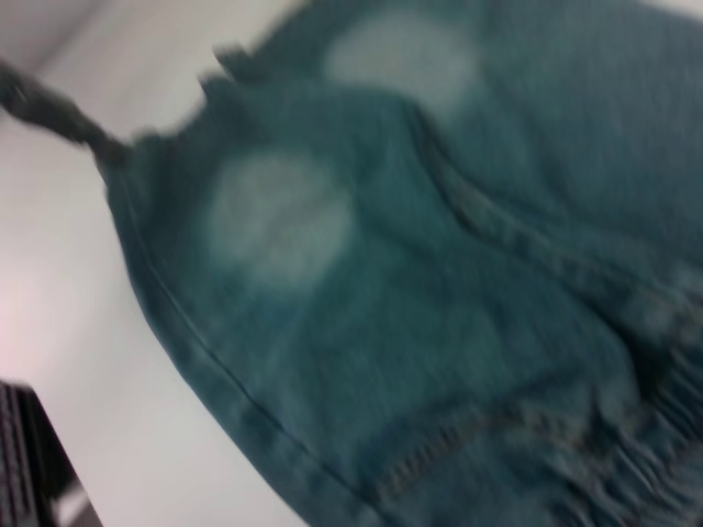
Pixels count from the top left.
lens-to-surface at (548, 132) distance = 374 mm
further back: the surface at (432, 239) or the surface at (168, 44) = the surface at (168, 44)
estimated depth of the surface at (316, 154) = 472 mm
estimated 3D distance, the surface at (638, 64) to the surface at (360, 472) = 264 mm
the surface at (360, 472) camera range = 328 mm
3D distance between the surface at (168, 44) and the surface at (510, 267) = 494 mm
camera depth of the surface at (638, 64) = 367 mm
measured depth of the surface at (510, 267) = 342 mm
